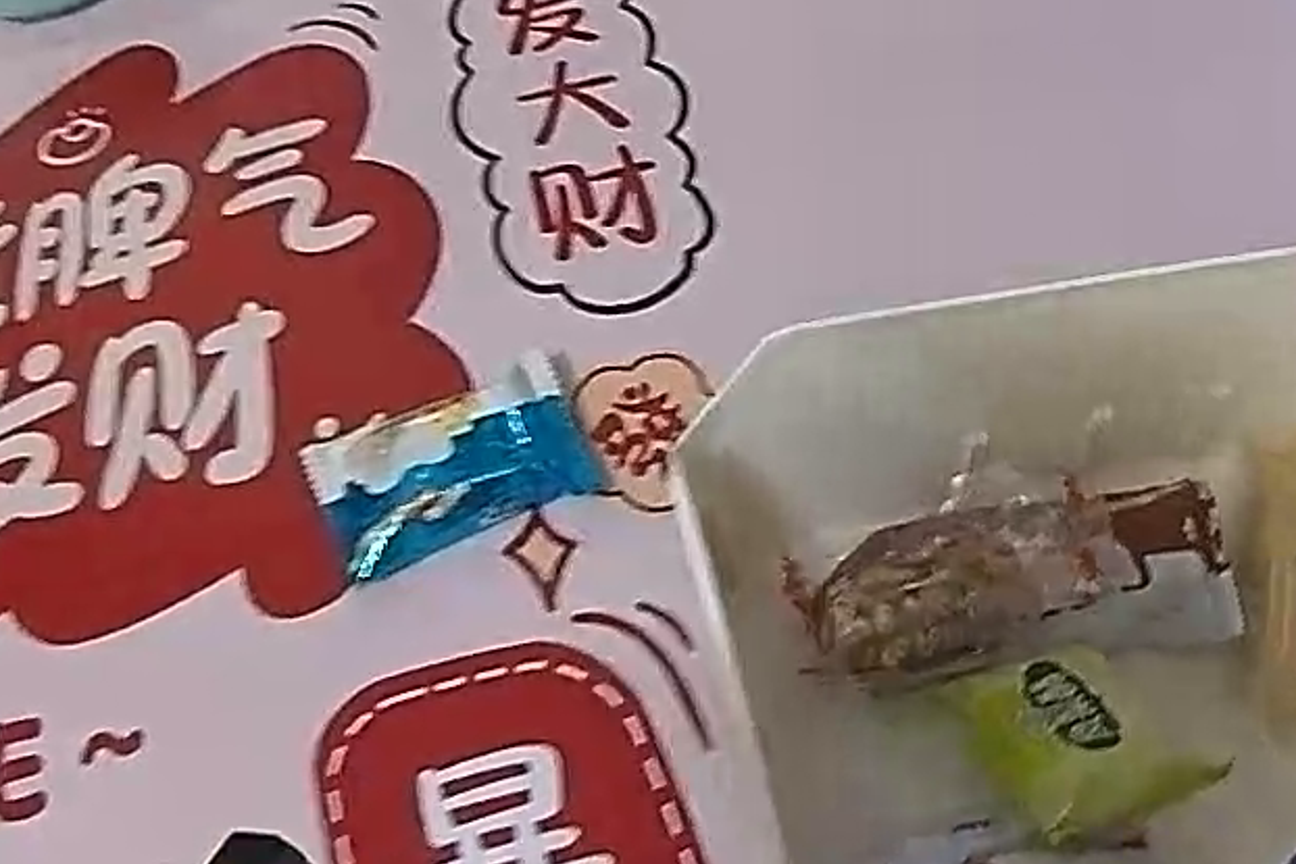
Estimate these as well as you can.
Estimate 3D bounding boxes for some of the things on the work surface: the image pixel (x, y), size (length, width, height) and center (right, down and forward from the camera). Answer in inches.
1. clear plastic snack package: [949, 590]; [4.7, 1.7, 1.2]; [3.8, 1.7, 12.7] in
2. blue snack package: [394, 492]; [3.0, 1.7, 0.8]; [-2.3, 0.4, 14.4] in

